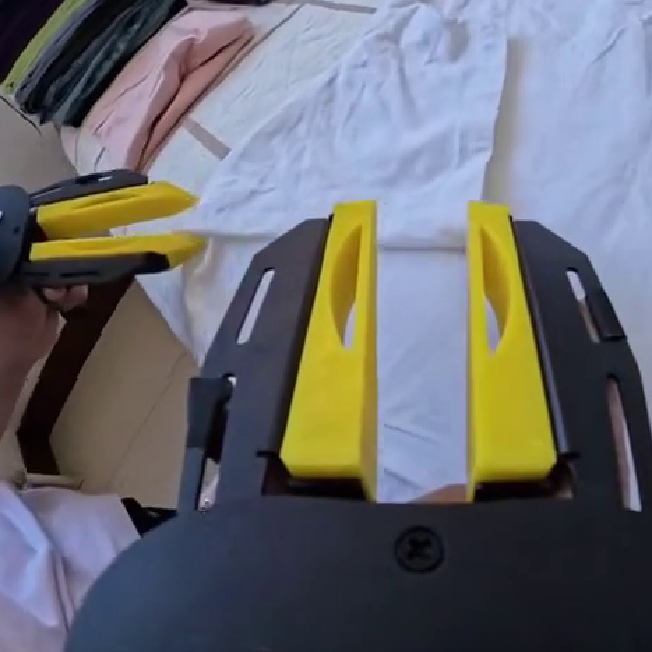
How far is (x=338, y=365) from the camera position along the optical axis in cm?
7.8

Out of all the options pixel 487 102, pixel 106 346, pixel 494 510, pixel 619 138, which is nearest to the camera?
pixel 494 510

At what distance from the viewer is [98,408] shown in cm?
145.8

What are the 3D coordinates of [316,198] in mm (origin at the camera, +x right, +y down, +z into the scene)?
(-8, -81, 247)

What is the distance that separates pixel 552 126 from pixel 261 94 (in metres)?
0.257

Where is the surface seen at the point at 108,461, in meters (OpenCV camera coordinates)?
(-0.834, 0.520, 1.372)

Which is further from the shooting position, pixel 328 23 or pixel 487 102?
pixel 328 23

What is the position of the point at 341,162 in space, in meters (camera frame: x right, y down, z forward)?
(0.007, -0.106, 0.243)

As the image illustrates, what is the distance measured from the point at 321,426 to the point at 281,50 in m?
0.388

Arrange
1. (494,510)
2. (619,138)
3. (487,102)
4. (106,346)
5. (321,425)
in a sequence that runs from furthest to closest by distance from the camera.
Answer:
(106,346) → (487,102) → (619,138) → (321,425) → (494,510)

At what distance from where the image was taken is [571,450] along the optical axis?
57 millimetres

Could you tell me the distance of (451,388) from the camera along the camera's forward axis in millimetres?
180

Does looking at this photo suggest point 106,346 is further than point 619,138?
Yes

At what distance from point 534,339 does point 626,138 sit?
171 millimetres

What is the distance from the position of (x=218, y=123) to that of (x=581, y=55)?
0.312 meters

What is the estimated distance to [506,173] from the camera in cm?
18.2

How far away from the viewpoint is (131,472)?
4.244 feet

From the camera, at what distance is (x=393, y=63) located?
0.246 meters

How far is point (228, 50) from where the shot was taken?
1.193 ft

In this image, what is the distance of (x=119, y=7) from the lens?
20.85 inches

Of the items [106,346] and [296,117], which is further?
[106,346]

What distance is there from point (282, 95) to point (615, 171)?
26.9cm

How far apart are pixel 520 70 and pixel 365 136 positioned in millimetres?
113
